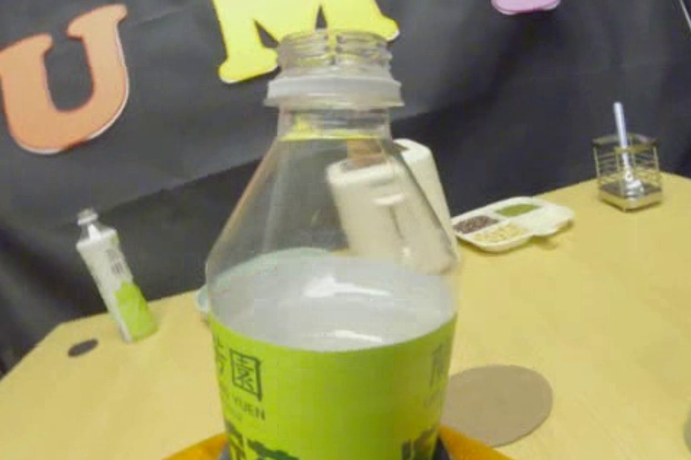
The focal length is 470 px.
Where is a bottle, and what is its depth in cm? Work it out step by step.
Location: (333, 260)
Edge pixels: (209, 312), (453, 321)
Size in the image = √((453 − 209)² + (321 − 312)²) = 244 px
Physical size ≈ 5.6 cm
Distance from the camera = focal length × physical size / size in the image = 470 × 5.6 / 244 = 10.8 cm
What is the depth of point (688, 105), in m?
0.81
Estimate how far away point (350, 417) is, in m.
0.10
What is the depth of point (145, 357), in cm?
55.2
